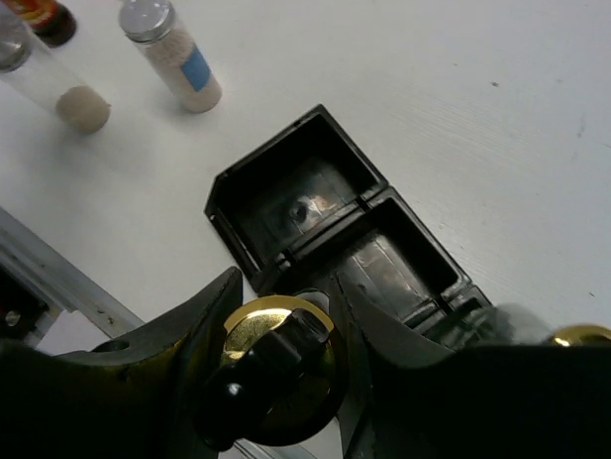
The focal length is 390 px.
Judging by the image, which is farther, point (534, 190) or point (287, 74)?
point (287, 74)

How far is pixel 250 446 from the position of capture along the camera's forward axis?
16.07 inches

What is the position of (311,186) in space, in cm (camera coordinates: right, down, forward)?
(0.7, -5.3, 48.3)

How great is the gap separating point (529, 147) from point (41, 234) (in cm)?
63.7

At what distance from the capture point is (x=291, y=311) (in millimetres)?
105

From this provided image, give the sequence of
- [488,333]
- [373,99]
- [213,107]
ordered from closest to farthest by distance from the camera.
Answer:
[488,333] → [373,99] → [213,107]

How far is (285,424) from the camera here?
9.6cm

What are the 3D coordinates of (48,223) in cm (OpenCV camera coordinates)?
(-35.5, -0.8, 52.6)

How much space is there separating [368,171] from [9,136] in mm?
551

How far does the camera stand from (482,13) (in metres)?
0.51

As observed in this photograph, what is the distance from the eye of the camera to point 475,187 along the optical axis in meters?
0.45

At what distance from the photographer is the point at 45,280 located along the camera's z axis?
0.50 meters

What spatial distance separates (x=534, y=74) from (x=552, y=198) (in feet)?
0.53

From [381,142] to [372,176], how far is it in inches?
4.42

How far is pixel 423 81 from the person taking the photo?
0.50 m

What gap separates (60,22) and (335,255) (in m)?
0.55

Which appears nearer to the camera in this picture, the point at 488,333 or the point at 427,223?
the point at 488,333

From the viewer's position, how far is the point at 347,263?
1.475 ft

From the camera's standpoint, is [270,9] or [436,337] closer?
[436,337]

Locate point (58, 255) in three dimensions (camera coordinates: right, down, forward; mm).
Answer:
(-329, 34, 509)

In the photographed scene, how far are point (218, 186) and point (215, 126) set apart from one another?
0.472ft

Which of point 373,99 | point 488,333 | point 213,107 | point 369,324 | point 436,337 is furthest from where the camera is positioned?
point 213,107

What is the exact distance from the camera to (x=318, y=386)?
0.10 m
